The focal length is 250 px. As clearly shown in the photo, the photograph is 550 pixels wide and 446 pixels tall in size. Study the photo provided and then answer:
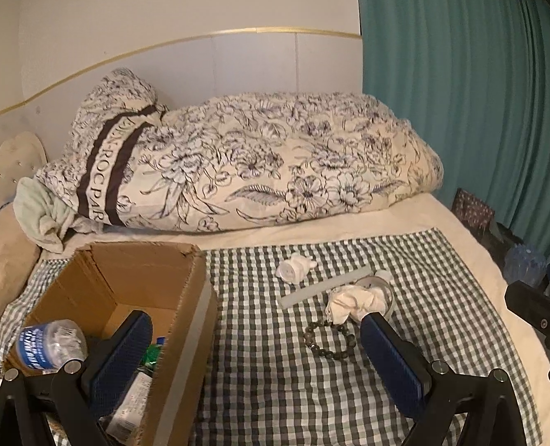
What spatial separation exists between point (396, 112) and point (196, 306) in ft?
4.70

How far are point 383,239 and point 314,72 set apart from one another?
94.6 centimetres

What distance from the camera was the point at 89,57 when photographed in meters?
0.89

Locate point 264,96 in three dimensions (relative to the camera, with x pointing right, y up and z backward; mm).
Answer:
(-28, 422, -772)

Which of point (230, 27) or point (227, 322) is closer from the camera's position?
point (227, 322)

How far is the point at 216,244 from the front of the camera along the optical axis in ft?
1.86

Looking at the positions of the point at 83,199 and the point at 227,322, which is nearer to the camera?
the point at 227,322

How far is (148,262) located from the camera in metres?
0.34

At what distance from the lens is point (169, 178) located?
53.5cm

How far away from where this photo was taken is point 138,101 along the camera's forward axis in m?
0.72

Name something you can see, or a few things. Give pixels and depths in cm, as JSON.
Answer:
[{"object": "open brown cardboard box", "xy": [187, 330], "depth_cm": 24.4}]

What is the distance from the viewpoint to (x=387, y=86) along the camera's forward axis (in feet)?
3.75

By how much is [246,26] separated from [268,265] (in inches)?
44.05

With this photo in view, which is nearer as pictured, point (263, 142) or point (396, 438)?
point (396, 438)

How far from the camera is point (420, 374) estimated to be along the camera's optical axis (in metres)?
0.06

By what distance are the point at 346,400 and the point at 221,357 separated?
0.19 meters

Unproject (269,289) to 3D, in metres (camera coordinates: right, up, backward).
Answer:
(-0.009, -0.119, -0.448)

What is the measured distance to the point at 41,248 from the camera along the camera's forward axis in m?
0.54
